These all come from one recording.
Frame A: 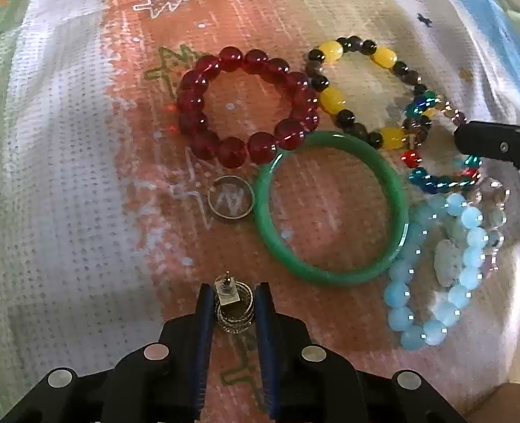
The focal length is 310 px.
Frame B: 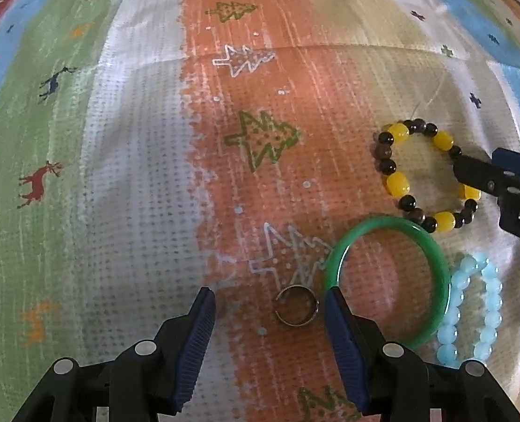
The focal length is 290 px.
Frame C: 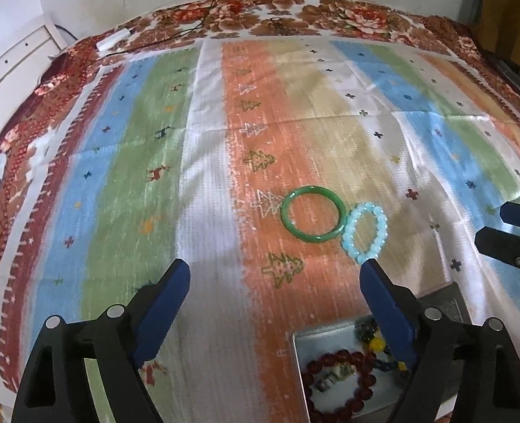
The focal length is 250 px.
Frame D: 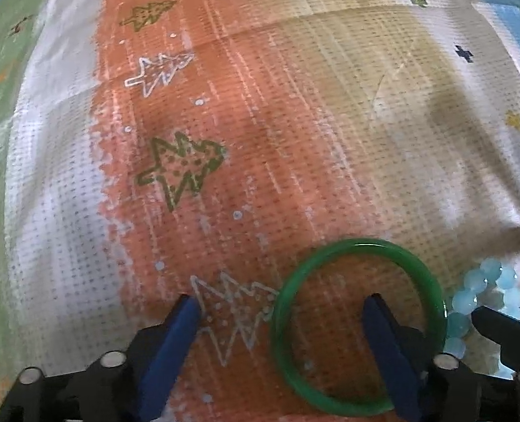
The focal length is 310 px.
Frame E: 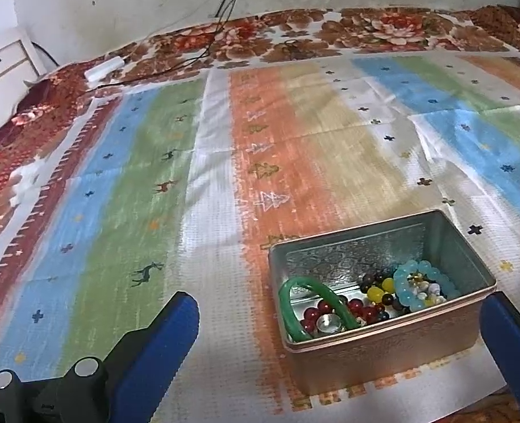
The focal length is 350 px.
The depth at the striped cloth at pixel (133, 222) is 41.8 cm.
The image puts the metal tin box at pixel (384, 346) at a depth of 19.3 cm.
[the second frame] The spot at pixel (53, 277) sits 12.0 cm from the camera.
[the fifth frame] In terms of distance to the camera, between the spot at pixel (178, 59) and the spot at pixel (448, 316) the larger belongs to the spot at pixel (178, 59).
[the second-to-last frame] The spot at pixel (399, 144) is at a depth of 13.6 cm.
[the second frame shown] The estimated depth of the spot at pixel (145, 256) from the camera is 12.8 cm.
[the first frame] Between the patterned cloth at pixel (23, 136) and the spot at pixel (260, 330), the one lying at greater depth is the patterned cloth at pixel (23, 136).
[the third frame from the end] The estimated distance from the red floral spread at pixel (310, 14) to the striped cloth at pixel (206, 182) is 82.2 cm.
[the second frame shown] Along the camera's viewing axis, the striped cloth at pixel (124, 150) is 14.6 cm out.
